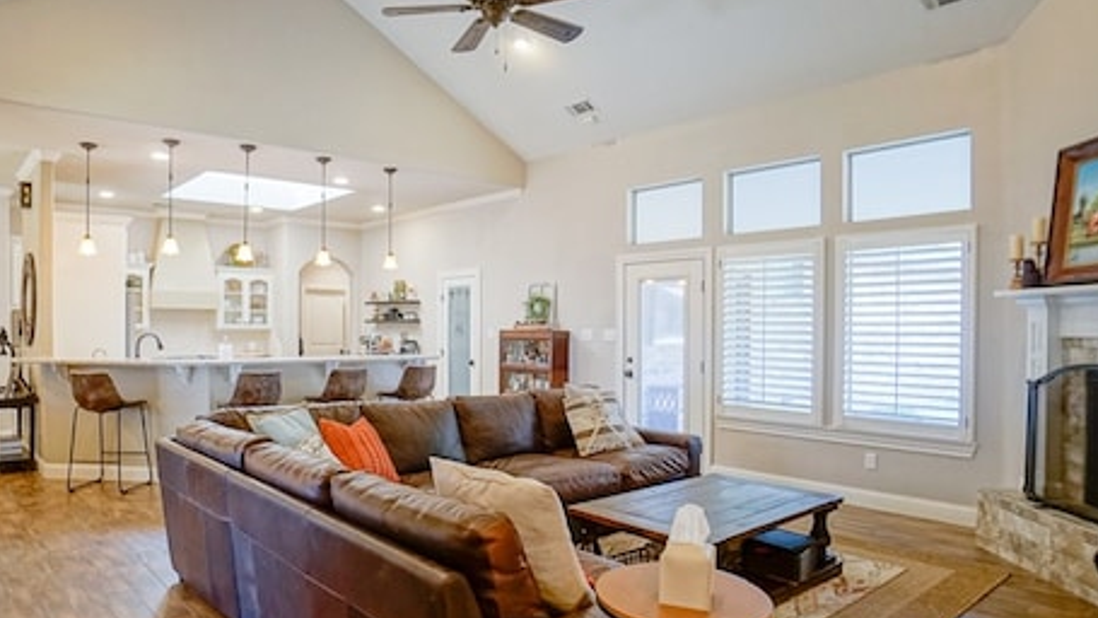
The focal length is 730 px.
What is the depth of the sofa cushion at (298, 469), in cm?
264.8
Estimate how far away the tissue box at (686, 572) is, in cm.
172.9
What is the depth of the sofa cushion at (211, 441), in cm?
331.4
